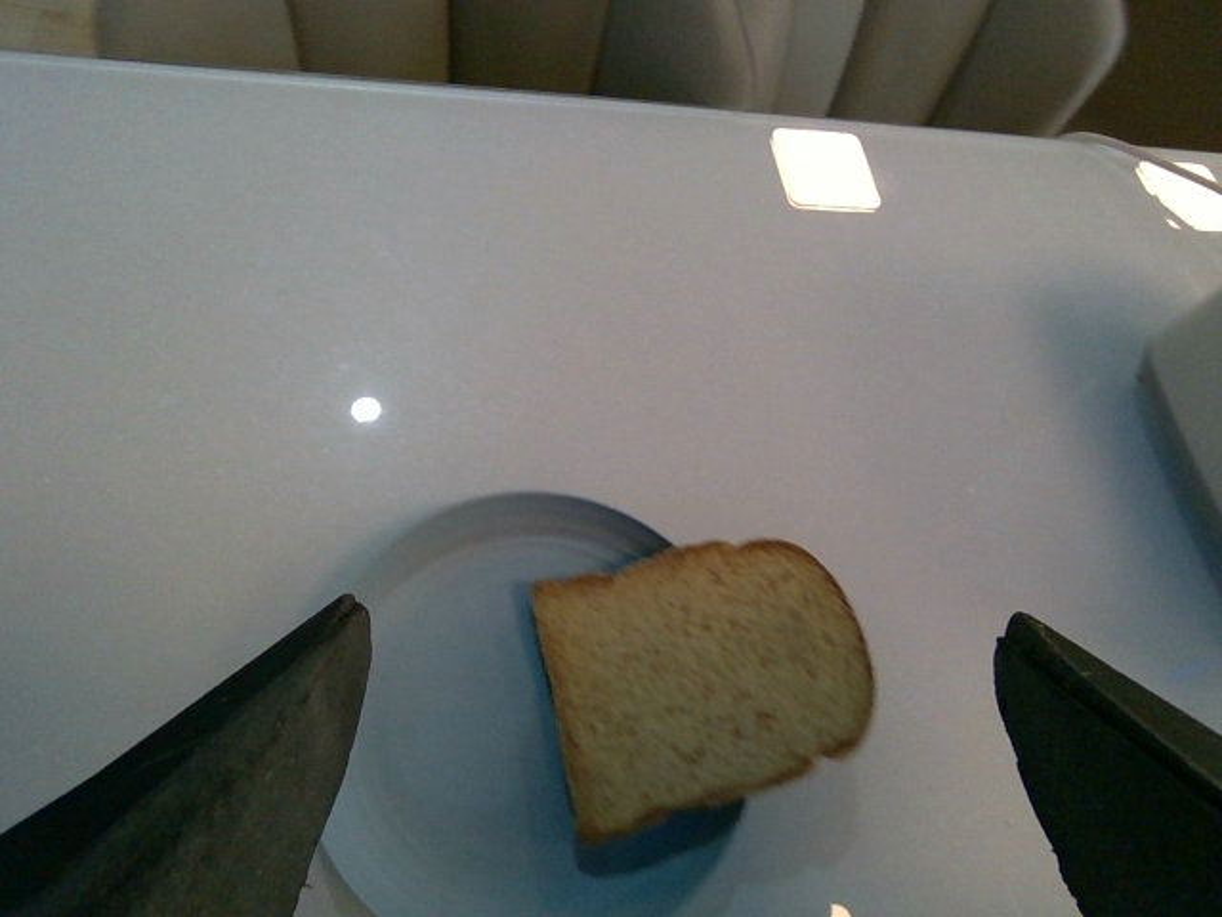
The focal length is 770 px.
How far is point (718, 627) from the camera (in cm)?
33.6
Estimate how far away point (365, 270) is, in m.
0.464
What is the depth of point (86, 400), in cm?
38.7
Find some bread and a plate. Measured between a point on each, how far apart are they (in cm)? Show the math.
Bread: pixel (697, 679), depth ≈ 32.5 cm
Plate: pixel (430, 765), depth ≈ 32.3 cm
Difference across the image ≈ 12.0 cm
Depth difference = 32.5 − 32.3 = 0.2 cm
Total distance = √(difference across the image² + depth difference²) = √(12.0² + 0.2²) = 12.0 cm
